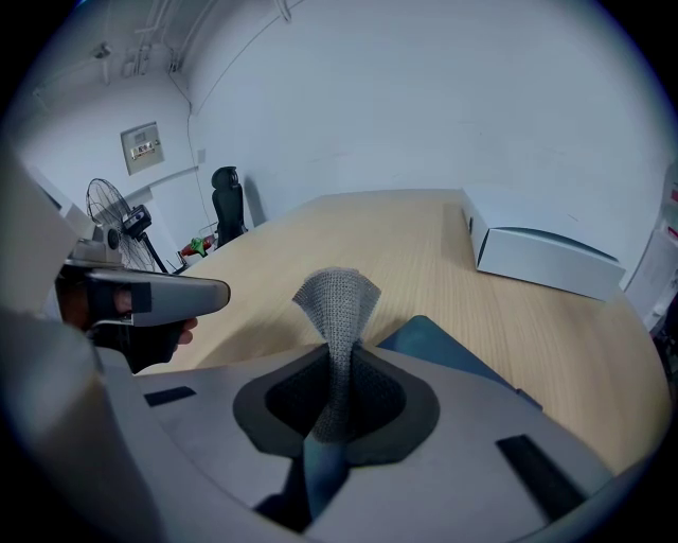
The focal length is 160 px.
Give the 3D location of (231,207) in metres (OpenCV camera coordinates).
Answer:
(-0.935, -0.496, 1.196)

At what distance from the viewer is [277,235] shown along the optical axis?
1.452 ft

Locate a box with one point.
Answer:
(543, 256)

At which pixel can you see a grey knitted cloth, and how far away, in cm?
(336,303), 10.0 cm

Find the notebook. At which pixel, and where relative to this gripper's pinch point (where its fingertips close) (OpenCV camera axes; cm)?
[450, 348], offset (8.5, 0.6, -1.4)

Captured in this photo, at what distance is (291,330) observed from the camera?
0.162 metres

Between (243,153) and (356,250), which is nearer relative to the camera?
(356,250)

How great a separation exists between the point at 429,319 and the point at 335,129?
98.9cm

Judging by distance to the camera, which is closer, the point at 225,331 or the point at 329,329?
the point at 329,329

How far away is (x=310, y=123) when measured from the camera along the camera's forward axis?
0.757m

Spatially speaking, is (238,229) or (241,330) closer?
(241,330)

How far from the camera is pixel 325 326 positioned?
97 mm

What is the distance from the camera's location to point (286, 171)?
1.028 metres

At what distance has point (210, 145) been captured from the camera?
1.324 meters

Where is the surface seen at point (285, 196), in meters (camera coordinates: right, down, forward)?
(-0.421, -0.530, 1.165)

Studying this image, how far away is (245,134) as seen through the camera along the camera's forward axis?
3.329 ft

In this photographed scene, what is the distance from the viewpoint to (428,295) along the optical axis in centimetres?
16.4

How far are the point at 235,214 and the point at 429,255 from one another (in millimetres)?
1566

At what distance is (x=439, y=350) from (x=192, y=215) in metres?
2.629

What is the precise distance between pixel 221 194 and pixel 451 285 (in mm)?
1495
